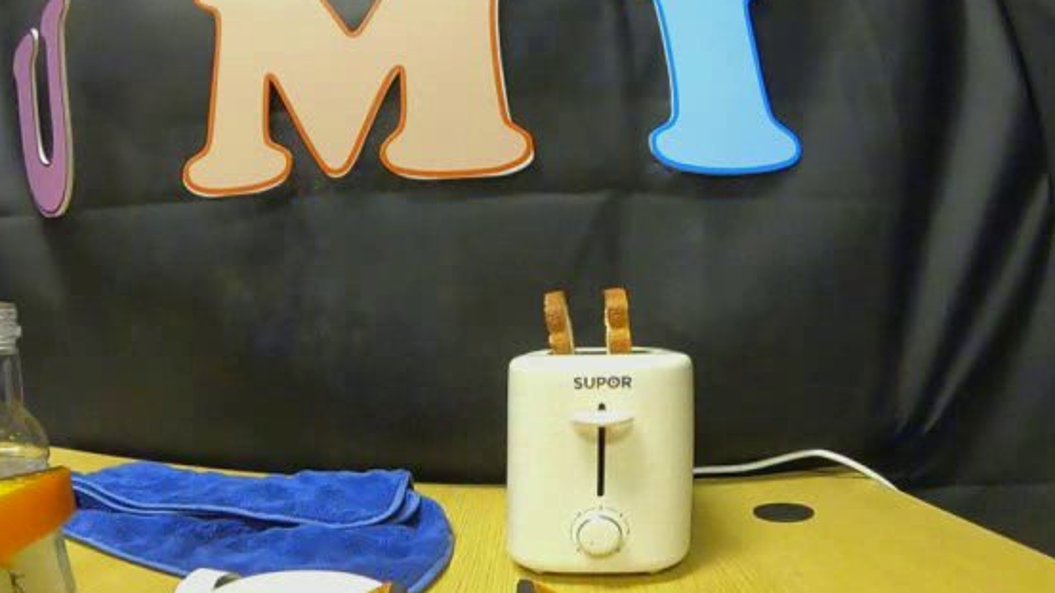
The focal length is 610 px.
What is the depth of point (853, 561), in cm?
35.2
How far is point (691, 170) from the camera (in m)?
0.586
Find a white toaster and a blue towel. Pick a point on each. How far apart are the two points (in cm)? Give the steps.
White toaster: pixel (598, 403), depth ≈ 38.4 cm
Blue towel: pixel (166, 517), depth ≈ 44.3 cm
Gap in the image plane ≈ 35.7 cm
Depth gap = 44.3 - 38.4 = 5.9 cm
Distance = √(gap in the image plane² + depth gap²) = √(35.7² + 5.9²) = 36.2 cm
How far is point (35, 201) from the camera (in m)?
0.630
